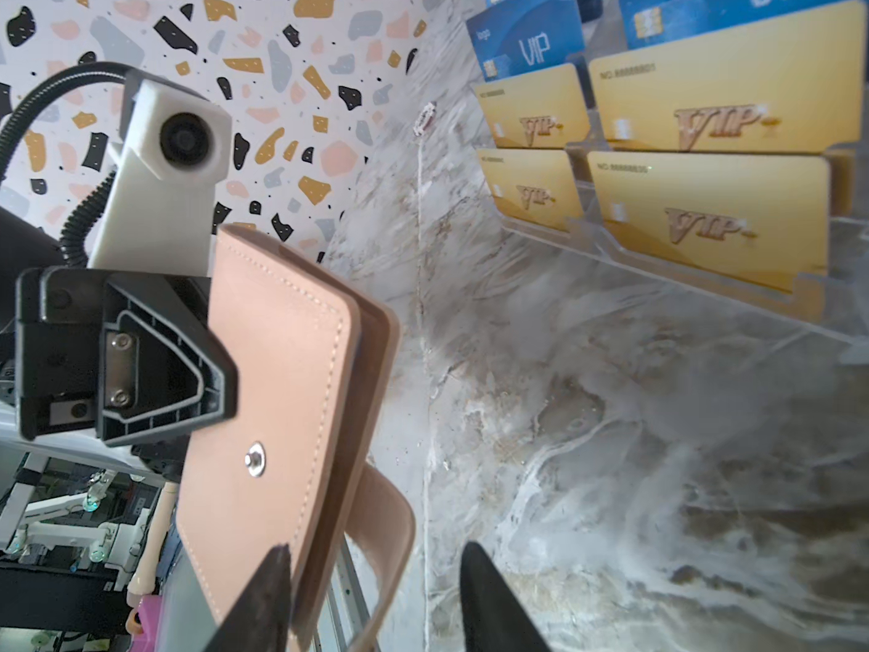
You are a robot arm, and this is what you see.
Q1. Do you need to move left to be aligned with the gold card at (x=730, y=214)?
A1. No.

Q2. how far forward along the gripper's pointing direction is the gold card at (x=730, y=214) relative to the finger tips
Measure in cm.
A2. 7.8 cm.

